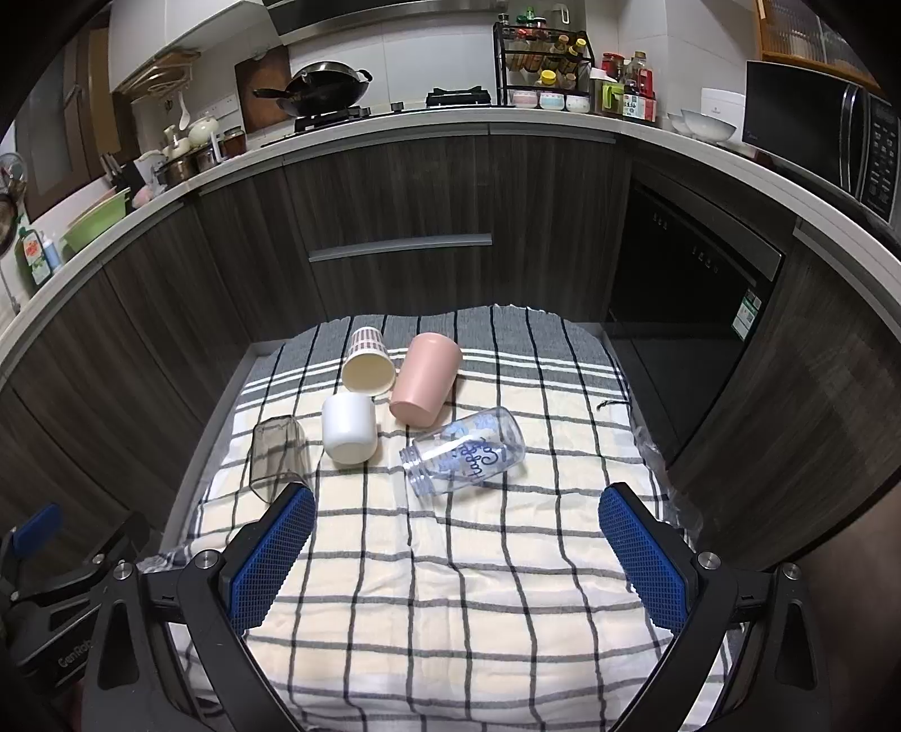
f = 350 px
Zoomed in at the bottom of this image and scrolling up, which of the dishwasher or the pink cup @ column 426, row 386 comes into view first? the pink cup
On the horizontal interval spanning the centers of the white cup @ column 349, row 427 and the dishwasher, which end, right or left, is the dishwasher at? right
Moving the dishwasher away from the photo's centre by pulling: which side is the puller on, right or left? right
